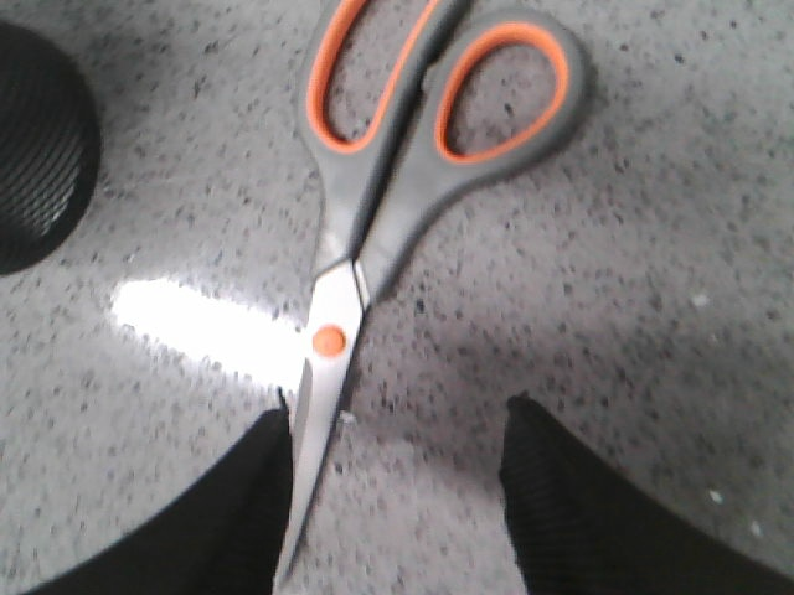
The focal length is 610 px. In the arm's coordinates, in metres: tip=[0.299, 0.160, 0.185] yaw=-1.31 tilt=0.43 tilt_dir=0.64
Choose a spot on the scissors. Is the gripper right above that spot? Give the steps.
Scissors: at (385, 198)
Where the gripper would land: (440, 396)
Error right in the image ≈ -0.012 m
Error up in the image ≈ 0.059 m
Image right, in the arm's axes = (cos(yaw), sin(yaw)) = (cos(-1.31), sin(-1.31)) = (0.258, -0.966)
Image up, in the arm's axes = (-sin(yaw), cos(yaw)) = (0.966, 0.258)
Move = error right · image right + error up · image up = -0.012 · (0.258, -0.966) + 0.059 · (0.966, 0.258) = (0.054, 0.027) m
Target = tip + move = (0.299, 0.160) + (0.054, 0.027) = (0.353, 0.187) m
Length of the move = √(0.054² + 0.027²) = 0.060 m
Lined up (within 0.02 m)? 0.060 ≥ 0.02, so no
